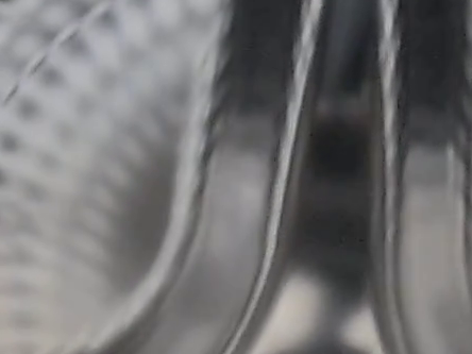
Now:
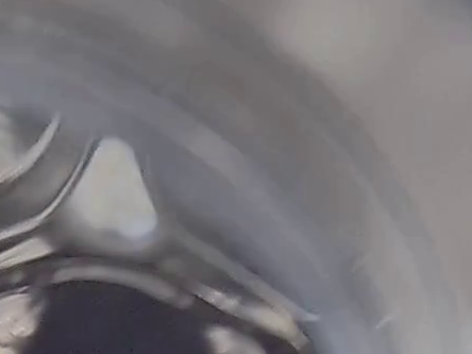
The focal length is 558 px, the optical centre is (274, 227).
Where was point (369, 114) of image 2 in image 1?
out of view
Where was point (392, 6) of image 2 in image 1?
out of view
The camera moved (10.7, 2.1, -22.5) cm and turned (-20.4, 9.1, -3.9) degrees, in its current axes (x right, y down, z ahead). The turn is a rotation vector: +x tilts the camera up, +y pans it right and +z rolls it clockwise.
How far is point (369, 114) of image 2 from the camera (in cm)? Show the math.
Same point in image 1: out of view, so can't triangulate
Depth by eye ≈ 13.2 cm
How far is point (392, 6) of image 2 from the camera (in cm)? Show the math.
Same point in image 1: out of view, so can't triangulate
Depth by eye ≈ 11.9 cm
